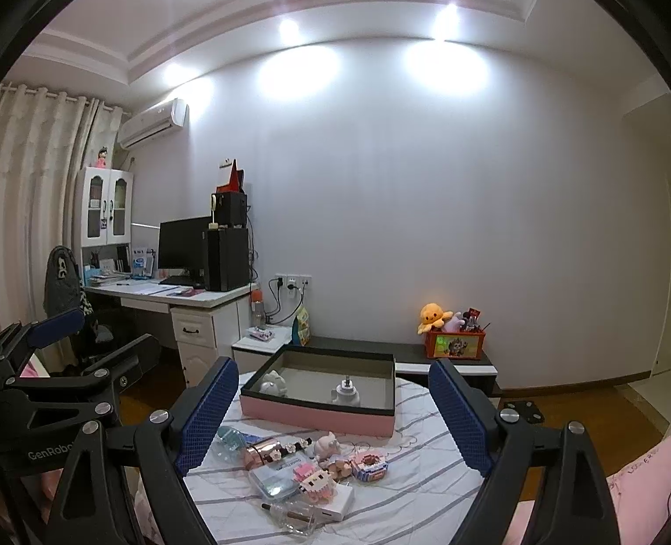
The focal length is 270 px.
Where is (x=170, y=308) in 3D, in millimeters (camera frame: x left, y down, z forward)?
(895, 182, 1264)

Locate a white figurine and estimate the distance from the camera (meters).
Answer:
(274,382), 0.482 meters

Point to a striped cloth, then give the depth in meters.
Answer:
(407,485), 0.270 meters

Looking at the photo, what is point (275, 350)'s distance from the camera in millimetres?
1340

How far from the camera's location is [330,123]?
5.013 ft

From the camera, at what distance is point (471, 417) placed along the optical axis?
7.2 cm

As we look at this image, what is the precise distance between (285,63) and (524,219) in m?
1.947

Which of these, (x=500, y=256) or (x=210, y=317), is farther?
(x=500, y=256)

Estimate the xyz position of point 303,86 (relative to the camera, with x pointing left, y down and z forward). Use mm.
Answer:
(212, -1287, 1532)

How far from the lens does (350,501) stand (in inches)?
9.56

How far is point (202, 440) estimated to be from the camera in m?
0.069

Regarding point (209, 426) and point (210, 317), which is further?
point (210, 317)

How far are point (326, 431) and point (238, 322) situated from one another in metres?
1.194

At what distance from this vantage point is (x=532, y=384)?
141.5 centimetres

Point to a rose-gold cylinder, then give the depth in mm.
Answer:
[260,454], 291 mm

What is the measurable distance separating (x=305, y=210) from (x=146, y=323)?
1844 mm

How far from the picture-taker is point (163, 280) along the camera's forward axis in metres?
1.697

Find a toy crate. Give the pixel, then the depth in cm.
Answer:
(456,342), 130.1 cm

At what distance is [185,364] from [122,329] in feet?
2.310

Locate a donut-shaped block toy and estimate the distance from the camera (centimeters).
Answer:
(370, 465), 30.3 centimeters

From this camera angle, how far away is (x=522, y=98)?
123.4 cm

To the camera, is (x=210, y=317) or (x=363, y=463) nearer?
(x=363, y=463)

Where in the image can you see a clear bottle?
[293,513]
